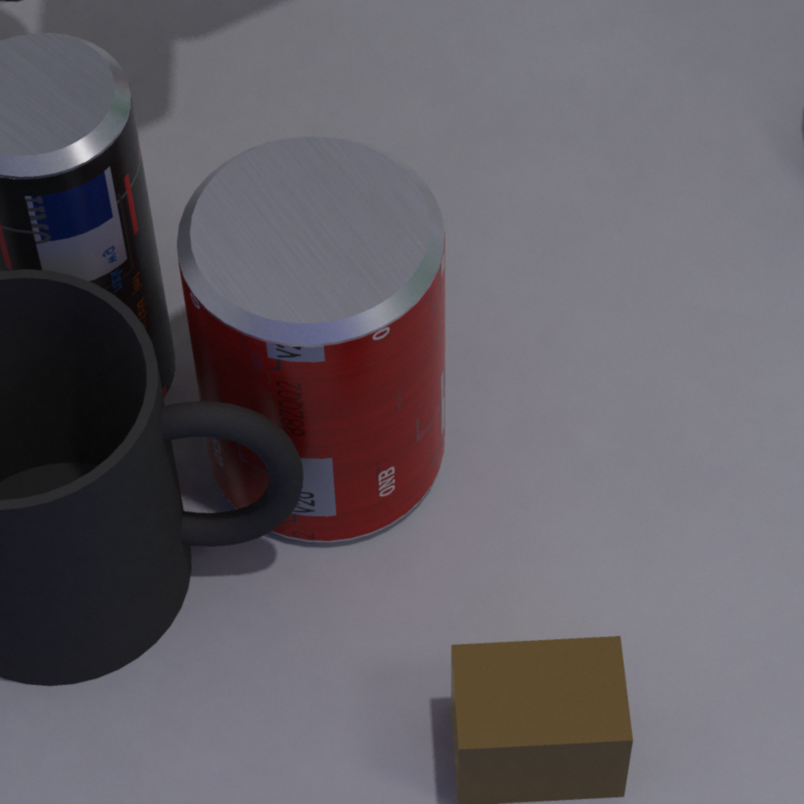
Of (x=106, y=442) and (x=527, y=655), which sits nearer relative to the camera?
(x=527, y=655)

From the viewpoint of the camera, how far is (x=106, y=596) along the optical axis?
628 mm

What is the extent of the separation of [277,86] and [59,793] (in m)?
0.277

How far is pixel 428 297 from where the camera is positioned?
61.1cm

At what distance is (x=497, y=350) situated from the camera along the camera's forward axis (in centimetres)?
72.6

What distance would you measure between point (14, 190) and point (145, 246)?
5.8 centimetres

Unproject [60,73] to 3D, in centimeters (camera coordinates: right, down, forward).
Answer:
(-9.4, -9.0, 61.6)

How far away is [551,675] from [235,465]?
11.7 cm

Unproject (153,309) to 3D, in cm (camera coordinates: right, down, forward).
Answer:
(-7.5, -2.8, 67.7)

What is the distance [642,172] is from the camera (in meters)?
0.768

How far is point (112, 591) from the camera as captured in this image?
2.060ft

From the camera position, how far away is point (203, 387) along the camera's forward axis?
25.54 inches

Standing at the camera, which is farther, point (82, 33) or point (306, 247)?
point (82, 33)

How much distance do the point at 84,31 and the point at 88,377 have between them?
0.199 m

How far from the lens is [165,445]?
24.34 inches

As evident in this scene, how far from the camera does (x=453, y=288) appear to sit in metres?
0.741

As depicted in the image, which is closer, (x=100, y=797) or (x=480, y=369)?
(x=100, y=797)
